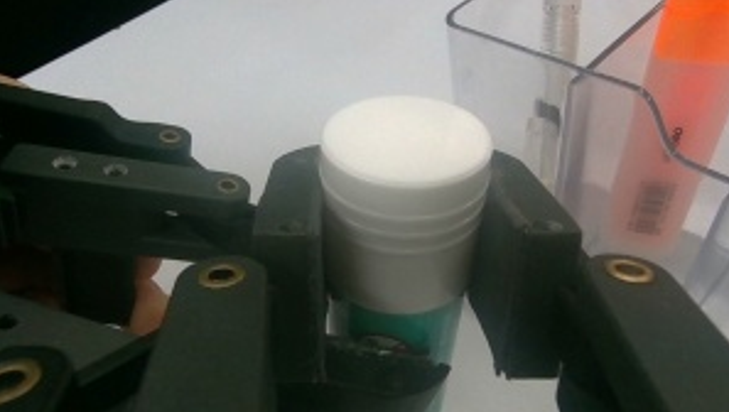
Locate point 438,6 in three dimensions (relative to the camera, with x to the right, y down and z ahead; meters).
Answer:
(0.050, -0.137, 0.362)

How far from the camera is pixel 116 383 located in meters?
0.064

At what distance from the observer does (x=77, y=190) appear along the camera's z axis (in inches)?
4.17

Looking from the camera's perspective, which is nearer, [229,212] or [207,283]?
[207,283]

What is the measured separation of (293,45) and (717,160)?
0.263 m

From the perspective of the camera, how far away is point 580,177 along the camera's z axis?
0.150m

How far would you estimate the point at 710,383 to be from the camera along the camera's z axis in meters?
0.053

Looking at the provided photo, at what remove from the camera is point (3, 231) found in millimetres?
105

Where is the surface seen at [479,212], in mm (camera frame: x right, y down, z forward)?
(19, 1, 88)

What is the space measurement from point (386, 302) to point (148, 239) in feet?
0.190

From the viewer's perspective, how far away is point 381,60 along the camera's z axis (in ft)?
1.079

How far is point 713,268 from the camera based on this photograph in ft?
0.442

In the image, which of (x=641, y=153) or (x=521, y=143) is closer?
(x=641, y=153)

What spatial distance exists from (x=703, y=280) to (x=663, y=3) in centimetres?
7.6

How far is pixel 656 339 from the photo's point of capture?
59 millimetres

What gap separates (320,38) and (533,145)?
0.783ft

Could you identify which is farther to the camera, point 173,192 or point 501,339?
point 173,192
